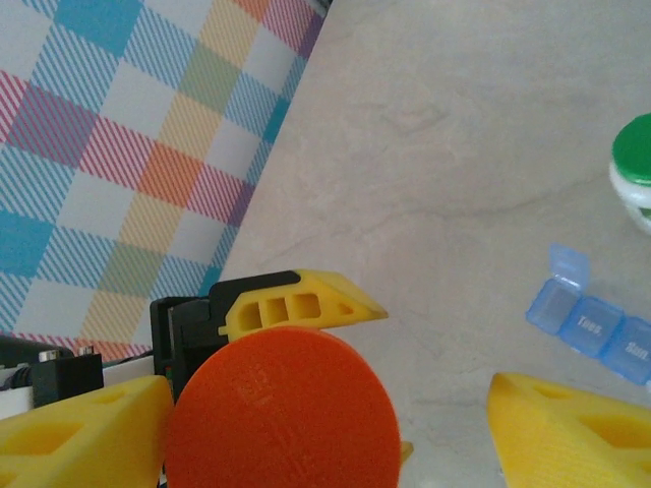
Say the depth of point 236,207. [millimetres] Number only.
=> 766
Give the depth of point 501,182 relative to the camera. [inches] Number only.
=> 15.1
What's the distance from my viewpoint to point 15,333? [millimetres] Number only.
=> 592
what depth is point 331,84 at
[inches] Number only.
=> 24.6
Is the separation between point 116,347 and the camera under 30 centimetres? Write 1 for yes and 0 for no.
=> 0
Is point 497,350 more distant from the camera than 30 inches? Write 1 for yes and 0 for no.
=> 0
